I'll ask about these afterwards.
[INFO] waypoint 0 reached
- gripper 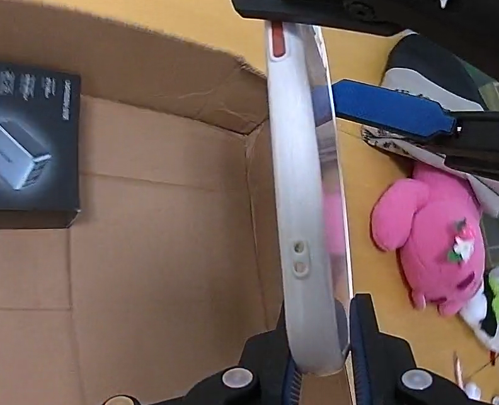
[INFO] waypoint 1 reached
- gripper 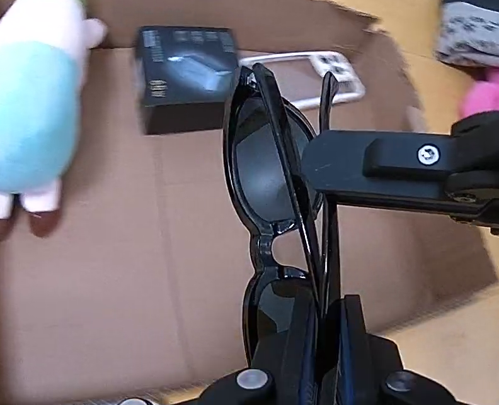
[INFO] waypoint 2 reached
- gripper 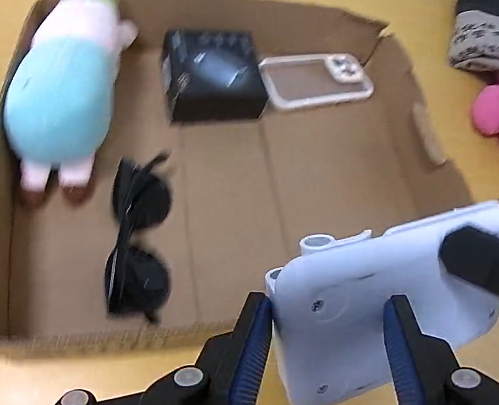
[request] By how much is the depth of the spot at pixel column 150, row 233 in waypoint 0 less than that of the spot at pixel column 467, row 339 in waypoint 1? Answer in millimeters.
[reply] 67 millimeters
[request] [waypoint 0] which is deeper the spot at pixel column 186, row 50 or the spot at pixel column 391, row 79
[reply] the spot at pixel column 391, row 79
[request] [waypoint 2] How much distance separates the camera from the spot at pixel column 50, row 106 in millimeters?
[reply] 260 millimeters
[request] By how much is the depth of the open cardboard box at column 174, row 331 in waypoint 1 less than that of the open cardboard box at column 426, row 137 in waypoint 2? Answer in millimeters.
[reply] 95 millimeters
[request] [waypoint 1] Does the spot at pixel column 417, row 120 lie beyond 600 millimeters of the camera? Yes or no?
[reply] no
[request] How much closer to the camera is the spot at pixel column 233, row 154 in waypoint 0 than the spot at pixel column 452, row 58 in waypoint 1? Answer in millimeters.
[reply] 200 millimeters
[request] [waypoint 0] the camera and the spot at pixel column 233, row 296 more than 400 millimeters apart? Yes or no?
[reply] no
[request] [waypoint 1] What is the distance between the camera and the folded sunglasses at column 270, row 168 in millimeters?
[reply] 134 millimeters
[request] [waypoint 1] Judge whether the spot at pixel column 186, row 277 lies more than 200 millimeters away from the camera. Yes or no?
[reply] yes
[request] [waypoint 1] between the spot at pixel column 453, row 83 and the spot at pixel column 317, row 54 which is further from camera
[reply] the spot at pixel column 453, row 83
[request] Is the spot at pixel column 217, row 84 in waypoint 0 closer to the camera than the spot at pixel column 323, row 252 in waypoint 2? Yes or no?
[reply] no
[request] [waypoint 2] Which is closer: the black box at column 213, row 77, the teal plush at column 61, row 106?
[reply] the teal plush
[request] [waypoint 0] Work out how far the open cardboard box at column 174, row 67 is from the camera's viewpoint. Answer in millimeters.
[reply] 288 millimeters
